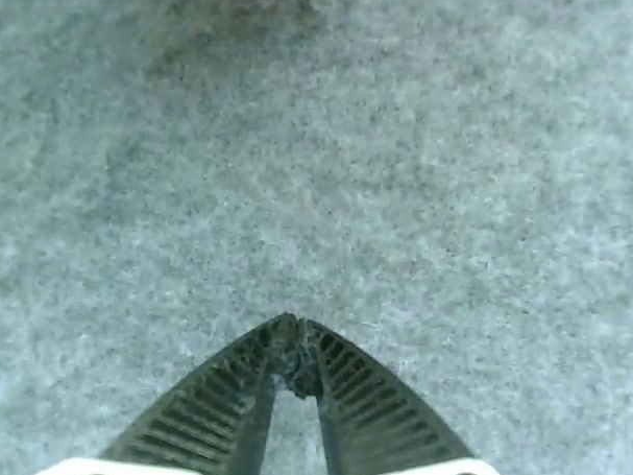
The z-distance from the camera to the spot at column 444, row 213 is fourteen centimetres.
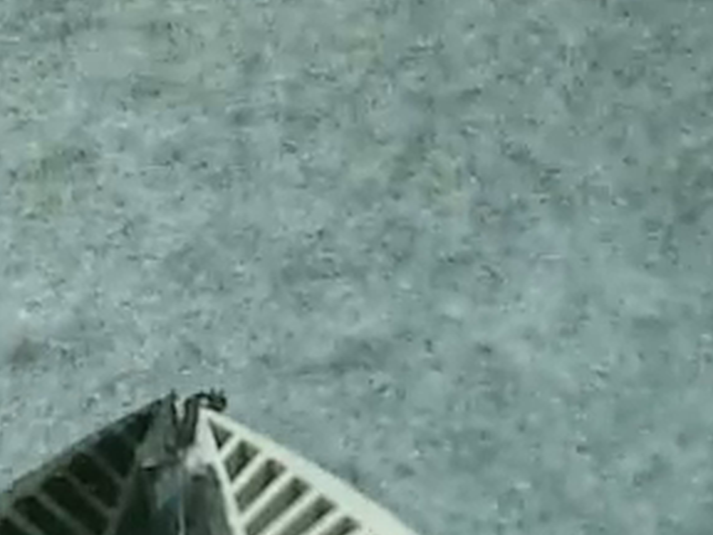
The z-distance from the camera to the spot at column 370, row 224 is seventeen centimetres.
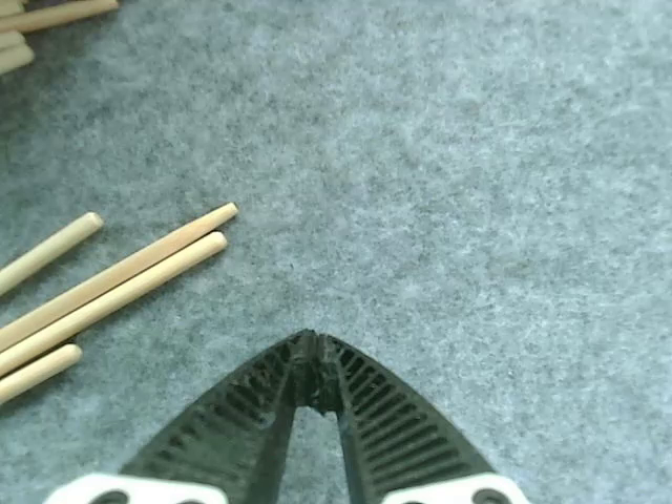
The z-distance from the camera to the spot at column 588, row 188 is fourteen centimetres.
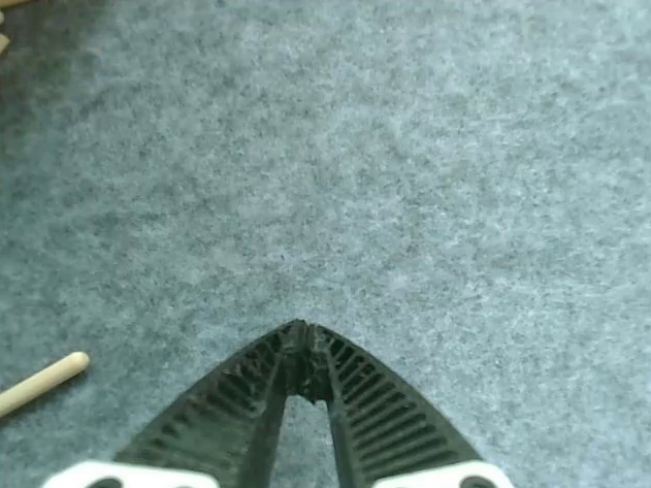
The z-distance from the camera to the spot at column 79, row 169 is fifteen centimetres.
